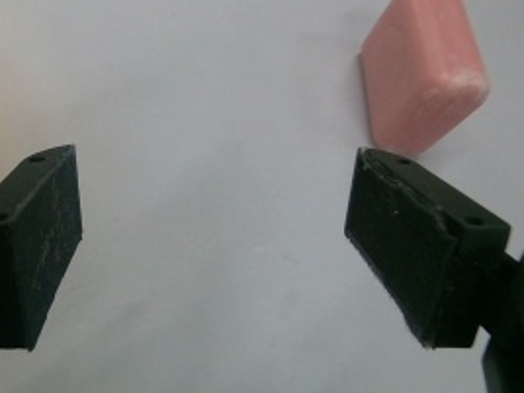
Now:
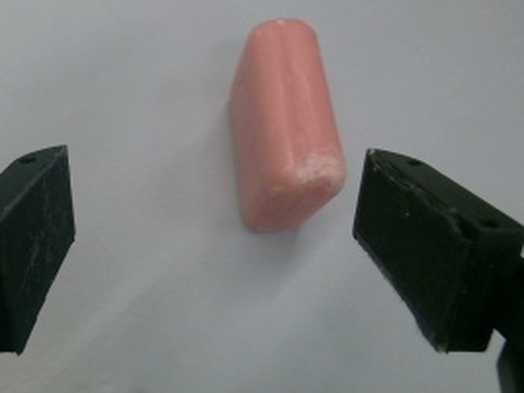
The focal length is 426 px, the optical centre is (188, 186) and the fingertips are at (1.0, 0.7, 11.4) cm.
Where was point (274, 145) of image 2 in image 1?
[429, 59]
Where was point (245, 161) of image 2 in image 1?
[385, 88]
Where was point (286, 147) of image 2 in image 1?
[441, 61]
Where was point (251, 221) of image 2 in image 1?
[382, 140]
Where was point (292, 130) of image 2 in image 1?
[445, 49]
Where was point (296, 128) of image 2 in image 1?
[449, 48]
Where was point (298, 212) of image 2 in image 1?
[441, 121]
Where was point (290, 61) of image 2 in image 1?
[441, 4]
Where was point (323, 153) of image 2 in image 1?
[472, 69]
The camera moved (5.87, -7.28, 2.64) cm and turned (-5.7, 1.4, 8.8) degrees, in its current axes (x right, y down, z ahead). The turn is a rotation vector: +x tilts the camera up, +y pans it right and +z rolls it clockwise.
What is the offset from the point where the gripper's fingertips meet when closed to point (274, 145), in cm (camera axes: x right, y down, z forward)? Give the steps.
Same point in image 1: (429, 59)
Lens distortion: small
With the camera's turn undone = (429, 59) rotated by (5.7, -1.4, -8.8) degrees = (399, -23)
Disparity in y = -23 − 145 = -168 px
Pixels from centre = -23 − 186 = -209 px
Depth = (focal length × move down − pixels from centre × move ahead) / disparity = (426 × (-7.28) − (-209) × 2.64) / (-168) = (-3101.28 − (-551.76)) / (-168) = -2549.52 / (-168) = 15.2 cm
Right of the camera = (x − centre x) × depth / focal length = (274 − 188) × 15.2 / 426 = 3.1 cm
Down from the camera = (y − centre y) × depth / focal length = (145 − 186) × 15.2 / 426 = -1.5 cm
From the fingertips = (right, down, depth) − fingertips = (3.1, -1.5, 15.2) − (1.0, 0.7, 11.4) = (2.1, -2.2, 3.8) cm
Between the fingers? no
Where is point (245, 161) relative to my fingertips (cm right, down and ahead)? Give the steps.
Same point in image 1: (385, 88)
Lens distortion: small
With the camera's turn undone = (385, 88) rotated by (5.7, -1.4, -8.8) degrees = (358, 14)
Disparity in y = 14 − 161 = -147 px
Pixels from centre = 14 − 186 = -172 px
Depth = (focal length × move down − pixels from centre × move ahead) / disparity = (426 × (-7.28) − (-172) × 2.64) / (-147) = (-3101.28 − (-454.08)) / (-147) = -2647.2 / (-147) = 18.0 cm
Right of the camera = (x − centre x) × depth / focal length = (245 − 188) × 18.0 / 426 = 2.4 cm
Down from the camera = (y − centre y) × depth / focal length = (161 − 186) × 18.0 / 426 = -1.1 cm
From the fingertips = (right, down, depth) − fingertips = (2.4, -1.1, 18.0) − (1.0, 0.7, 11.4) = (1.4, -1.8, 6.6) cm
Between the fingers? no
